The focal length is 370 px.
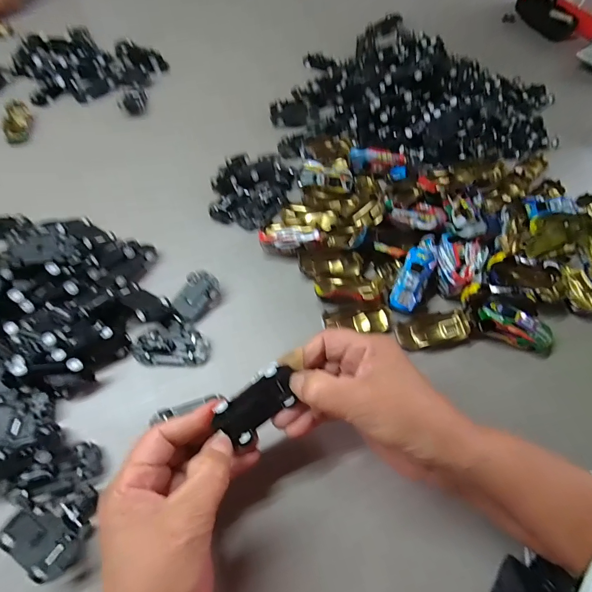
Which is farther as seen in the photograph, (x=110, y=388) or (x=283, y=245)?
(x=283, y=245)

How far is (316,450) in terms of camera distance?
0.296 meters

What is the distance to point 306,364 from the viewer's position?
0.854 ft

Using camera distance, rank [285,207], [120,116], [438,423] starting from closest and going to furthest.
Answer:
[438,423] → [285,207] → [120,116]

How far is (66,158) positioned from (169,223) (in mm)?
166

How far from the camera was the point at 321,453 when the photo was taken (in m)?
0.296

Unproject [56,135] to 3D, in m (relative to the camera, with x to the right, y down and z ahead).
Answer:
(-0.321, -0.215, 0.495)

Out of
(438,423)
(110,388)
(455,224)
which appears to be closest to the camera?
(438,423)

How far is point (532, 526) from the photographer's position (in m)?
0.218

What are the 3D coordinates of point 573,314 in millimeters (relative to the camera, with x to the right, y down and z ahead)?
(269, 17, 358)

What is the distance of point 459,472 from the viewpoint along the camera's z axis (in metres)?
0.220

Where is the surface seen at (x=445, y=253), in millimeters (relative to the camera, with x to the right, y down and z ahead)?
(146, -42, 362)

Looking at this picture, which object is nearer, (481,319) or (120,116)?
(481,319)

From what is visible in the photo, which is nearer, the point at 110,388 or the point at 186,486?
the point at 186,486

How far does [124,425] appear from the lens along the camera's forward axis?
0.321m

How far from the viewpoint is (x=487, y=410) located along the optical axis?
34.5cm

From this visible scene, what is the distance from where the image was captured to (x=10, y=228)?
403mm

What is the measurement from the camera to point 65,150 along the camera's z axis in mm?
485

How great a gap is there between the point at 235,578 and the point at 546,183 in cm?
49.5

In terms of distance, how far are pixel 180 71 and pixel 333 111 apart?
256 millimetres

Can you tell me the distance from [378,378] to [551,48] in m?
0.695

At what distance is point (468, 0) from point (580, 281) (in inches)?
24.92

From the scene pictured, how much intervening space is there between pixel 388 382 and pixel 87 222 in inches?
14.32
